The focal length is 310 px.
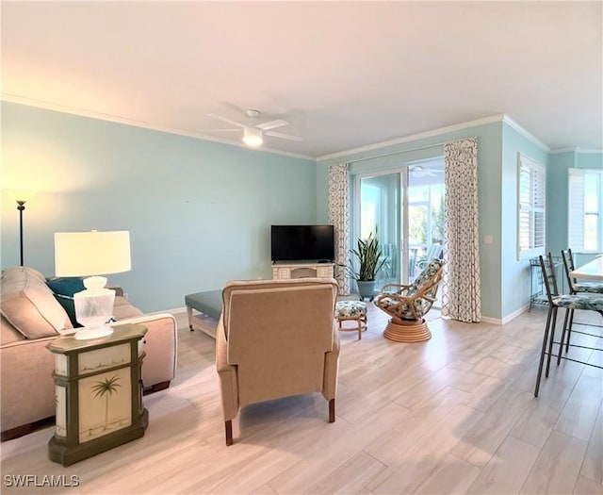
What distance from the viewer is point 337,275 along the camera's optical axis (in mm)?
6188

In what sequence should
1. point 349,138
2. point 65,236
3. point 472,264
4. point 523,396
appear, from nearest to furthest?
point 65,236, point 523,396, point 472,264, point 349,138

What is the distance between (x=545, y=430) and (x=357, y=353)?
1597 millimetres

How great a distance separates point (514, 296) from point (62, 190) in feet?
20.2

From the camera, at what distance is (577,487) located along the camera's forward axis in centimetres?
152

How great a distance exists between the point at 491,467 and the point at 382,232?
436cm

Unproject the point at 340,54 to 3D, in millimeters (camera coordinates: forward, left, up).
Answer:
(2607, -326, 1610)

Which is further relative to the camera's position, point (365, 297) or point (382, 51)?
point (365, 297)

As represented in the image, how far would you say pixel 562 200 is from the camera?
570cm

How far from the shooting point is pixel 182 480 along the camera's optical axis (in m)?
1.60

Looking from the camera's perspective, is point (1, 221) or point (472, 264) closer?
point (1, 221)

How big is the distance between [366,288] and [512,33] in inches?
157

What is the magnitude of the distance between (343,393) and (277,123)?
3072 mm

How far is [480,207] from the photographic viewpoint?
4.25 meters

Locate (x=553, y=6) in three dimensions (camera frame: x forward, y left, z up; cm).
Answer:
(207, -167, 160)

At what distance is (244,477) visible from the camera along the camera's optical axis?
5.30 feet

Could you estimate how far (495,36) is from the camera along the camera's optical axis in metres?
2.38

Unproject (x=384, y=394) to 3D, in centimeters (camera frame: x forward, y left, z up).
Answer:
(241, -64, -113)

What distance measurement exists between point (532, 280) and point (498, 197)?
6.55 feet

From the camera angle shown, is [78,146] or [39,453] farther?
[78,146]

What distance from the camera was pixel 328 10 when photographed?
210 centimetres

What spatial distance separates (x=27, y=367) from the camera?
74.4 inches

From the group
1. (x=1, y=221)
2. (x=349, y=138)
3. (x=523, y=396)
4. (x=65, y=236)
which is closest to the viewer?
(x=65, y=236)
